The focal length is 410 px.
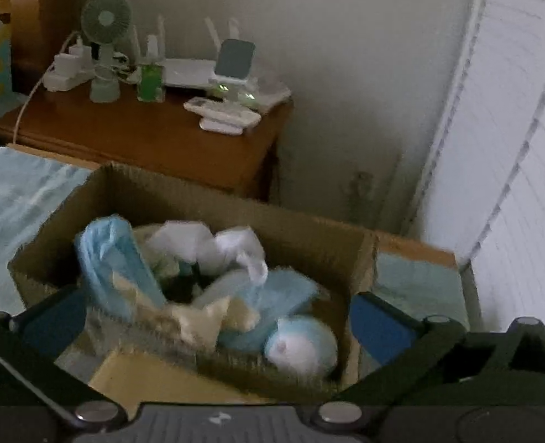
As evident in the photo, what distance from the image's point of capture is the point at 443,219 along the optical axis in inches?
26.34

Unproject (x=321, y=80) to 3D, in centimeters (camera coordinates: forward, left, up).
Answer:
(84.8, -11.1, 30.1)

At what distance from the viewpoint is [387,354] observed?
0.356 feet

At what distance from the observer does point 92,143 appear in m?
0.588

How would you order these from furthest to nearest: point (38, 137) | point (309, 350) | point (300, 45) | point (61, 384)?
point (300, 45) > point (38, 137) > point (309, 350) > point (61, 384)

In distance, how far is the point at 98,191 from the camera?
0.313m

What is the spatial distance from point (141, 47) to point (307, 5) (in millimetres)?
389

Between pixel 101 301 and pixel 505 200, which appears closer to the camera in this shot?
pixel 101 301

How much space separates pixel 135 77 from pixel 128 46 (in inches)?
3.22

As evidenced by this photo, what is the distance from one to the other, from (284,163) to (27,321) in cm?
91.3

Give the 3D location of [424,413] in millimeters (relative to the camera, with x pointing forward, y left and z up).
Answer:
(57, -24, -30)

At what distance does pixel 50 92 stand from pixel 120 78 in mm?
156

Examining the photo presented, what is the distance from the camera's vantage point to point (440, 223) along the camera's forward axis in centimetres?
68.0

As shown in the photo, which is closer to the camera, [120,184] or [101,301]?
[101,301]

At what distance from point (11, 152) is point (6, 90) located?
416 mm

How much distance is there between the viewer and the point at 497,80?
519 millimetres

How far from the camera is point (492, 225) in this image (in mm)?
394

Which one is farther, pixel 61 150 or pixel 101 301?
pixel 61 150

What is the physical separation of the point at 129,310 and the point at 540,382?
0.755 feet

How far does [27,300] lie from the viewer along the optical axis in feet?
0.759

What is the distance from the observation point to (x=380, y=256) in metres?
0.389

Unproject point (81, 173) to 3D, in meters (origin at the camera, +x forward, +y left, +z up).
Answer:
(0.422, 0.212, 0.052)

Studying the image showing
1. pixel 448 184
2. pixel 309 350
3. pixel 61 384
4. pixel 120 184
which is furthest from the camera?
pixel 448 184
